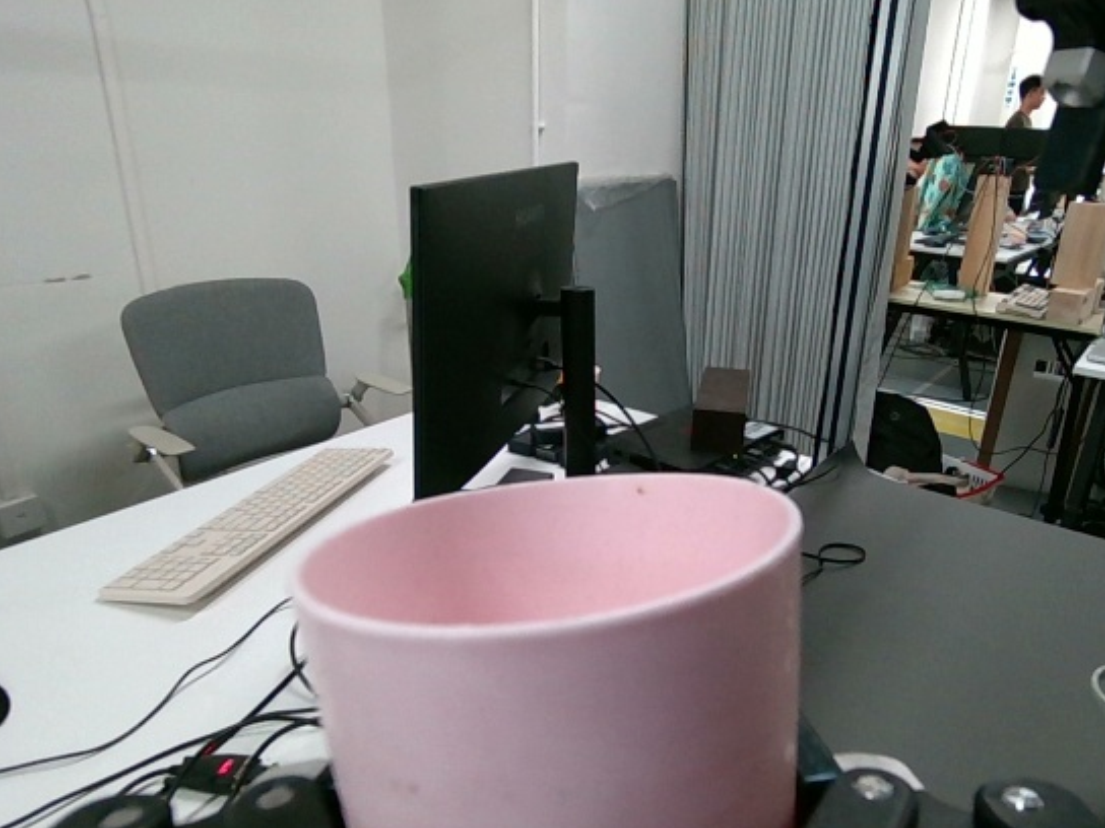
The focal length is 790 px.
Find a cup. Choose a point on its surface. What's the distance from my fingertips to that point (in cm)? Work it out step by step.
Where the fingertips would meet: pixel (598, 740), depth: about 16.4 cm
Cup: pixel (557, 662), depth: about 8.2 cm
Ahead = object depth - fingertip depth = 8.2 - 16.4 = -8.2 cm
Right of the fingertips: about 0.1 cm
Down from the fingertips: about -3.9 cm
Distance = sqrt(ahead^2 + right^2 + down^2) = sqrt((-8.2)^2 + 0.1^2 + (-3.9)^2) = 9.1 cm
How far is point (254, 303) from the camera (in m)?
1.91
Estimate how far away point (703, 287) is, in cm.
265.6
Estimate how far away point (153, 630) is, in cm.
83.2
